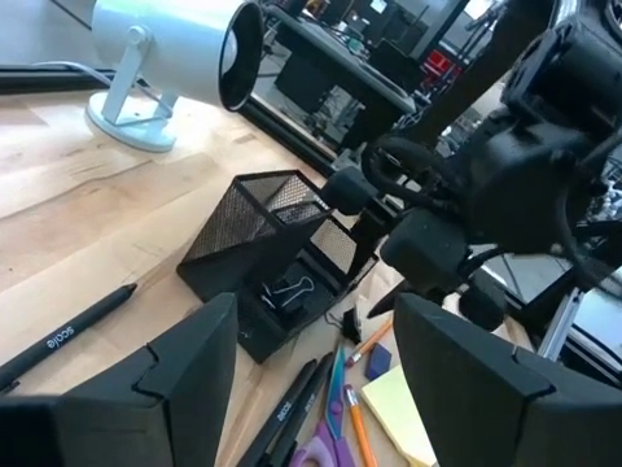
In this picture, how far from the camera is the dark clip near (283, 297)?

It's about 14.5 in away.

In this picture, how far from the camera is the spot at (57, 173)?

It's about 13.5 in away.

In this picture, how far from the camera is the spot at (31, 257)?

It's about 10.4 in away.

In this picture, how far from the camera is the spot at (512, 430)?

It's about 2.5 in away.

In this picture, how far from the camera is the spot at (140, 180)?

It's about 16.0 in away.

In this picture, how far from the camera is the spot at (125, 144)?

It's about 17.3 in away.

